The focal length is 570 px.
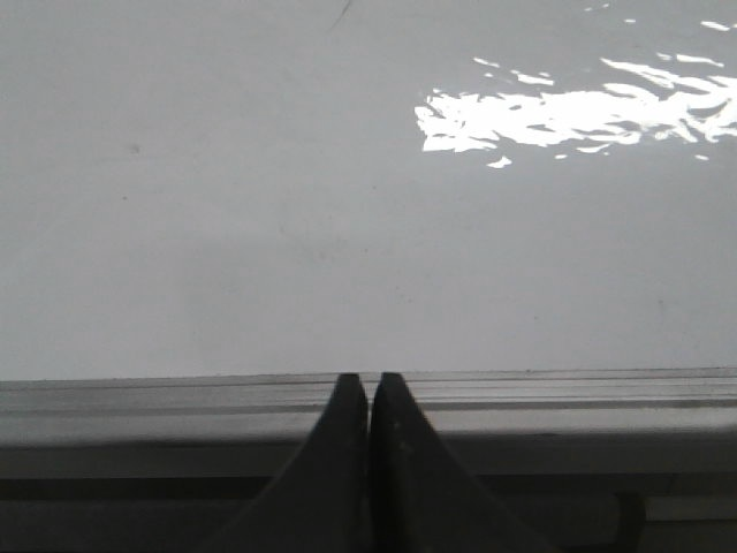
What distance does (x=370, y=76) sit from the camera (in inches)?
8.01

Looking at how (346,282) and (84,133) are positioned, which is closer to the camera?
(346,282)

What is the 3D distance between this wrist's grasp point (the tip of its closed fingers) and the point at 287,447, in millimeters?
58

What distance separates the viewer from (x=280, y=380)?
0.18 m

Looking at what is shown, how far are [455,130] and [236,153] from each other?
0.08 meters

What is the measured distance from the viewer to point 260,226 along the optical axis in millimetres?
194

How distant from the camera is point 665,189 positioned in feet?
0.61

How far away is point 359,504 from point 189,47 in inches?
7.49

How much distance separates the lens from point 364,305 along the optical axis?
0.600 ft

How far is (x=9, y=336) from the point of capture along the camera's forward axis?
0.19 m

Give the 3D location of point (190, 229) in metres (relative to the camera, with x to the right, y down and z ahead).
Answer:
(-0.062, -0.008, 0.196)

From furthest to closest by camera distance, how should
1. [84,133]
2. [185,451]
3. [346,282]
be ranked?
[84,133], [346,282], [185,451]

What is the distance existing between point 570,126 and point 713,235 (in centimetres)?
5.6

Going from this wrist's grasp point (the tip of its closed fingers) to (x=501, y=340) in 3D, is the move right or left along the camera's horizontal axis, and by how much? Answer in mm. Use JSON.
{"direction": "right", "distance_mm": 41}

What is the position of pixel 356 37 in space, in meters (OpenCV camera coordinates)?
(-0.005, -0.078, 0.208)

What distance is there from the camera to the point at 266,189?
19.7cm

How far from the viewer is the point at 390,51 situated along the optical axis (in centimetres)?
20.5

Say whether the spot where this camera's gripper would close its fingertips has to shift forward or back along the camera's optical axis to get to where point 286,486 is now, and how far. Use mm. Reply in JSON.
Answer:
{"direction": "back", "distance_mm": 42}

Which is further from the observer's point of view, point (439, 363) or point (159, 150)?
point (159, 150)

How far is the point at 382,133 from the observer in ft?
0.65

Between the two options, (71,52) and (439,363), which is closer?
(439,363)

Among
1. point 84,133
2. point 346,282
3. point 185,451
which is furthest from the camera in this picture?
point 84,133

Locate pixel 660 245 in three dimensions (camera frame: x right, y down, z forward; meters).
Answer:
(0.092, -0.002, 0.180)

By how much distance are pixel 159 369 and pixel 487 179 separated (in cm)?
12.3

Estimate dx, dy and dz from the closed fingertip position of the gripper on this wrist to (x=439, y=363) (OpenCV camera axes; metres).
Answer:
(0.022, 0.001, 0.058)

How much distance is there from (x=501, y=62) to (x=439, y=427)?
12.5cm

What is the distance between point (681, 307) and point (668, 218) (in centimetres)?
2.8
